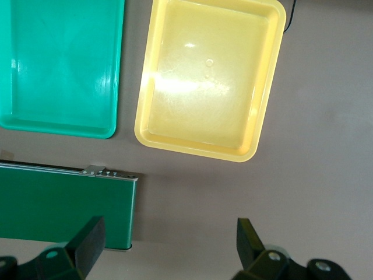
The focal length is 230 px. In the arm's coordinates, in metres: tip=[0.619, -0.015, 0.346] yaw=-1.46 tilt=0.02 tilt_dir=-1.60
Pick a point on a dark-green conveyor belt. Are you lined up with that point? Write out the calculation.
Dark-green conveyor belt: at (63, 204)
Where the gripper would land: (178, 150)
Gap right in the image ≈ -0.232 m
Gap up in the image ≈ -0.099 m
Image right, in the arm's axes = (cos(yaw), sin(yaw)) = (cos(-1.46), sin(-1.46)) = (0.111, -0.994)
Image up, in the arm's axes = (-sin(yaw), cos(yaw)) = (0.994, 0.111)
Move = gap right * image right + gap up * image up = -0.232 * (0.111, -0.994) + (-0.099) * (0.994, 0.111) = (-0.124, 0.220) m
Target = tip + move = (0.619, -0.015) + (-0.124, 0.220) = (0.495, 0.205) m
Length of the move = sqrt((-0.124)^2 + 0.220^2) = 0.253 m
Lined up (within 0.02 m)? 0.253 >= 0.02, so no
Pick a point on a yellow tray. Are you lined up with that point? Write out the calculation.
Yellow tray: at (210, 76)
Where the gripper would land: (178, 150)
Gap right in the image ≈ 0.070 m
Gap up in the image ≈ 0.159 m
Image right, in the arm's axes = (cos(yaw), sin(yaw)) = (cos(-1.46), sin(-1.46)) = (0.111, -0.994)
Image up, in the arm's axes = (-sin(yaw), cos(yaw)) = (0.994, 0.111)
Move = gap right * image right + gap up * image up = 0.070 * (0.111, -0.994) + 0.159 * (0.994, 0.111) = (0.166, -0.052) m
Target = tip + move = (0.619, -0.015) + (0.166, -0.052) = (0.785, -0.067) m
Length of the move = sqrt(0.166^2 + (-0.052)^2) = 0.174 m
Lined up (within 0.02 m)? 0.174 >= 0.02, so no
